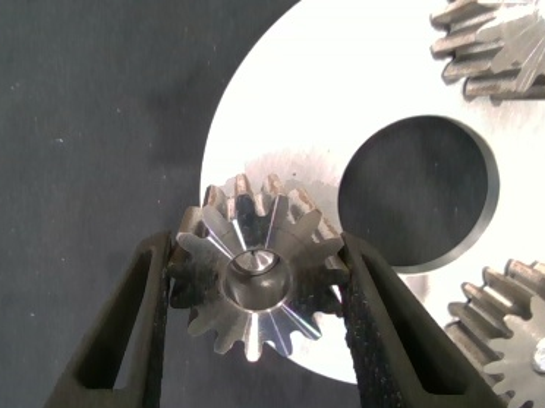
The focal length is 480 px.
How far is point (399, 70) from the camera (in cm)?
14.2
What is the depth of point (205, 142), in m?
0.154
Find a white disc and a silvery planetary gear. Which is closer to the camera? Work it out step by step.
White disc: at (337, 75), depth: about 14.3 cm
Silvery planetary gear: at (260, 269), depth: about 11.8 cm
Comparison: 11.8 < 14.3
Closer to the camera: silvery planetary gear
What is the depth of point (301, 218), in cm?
11.2
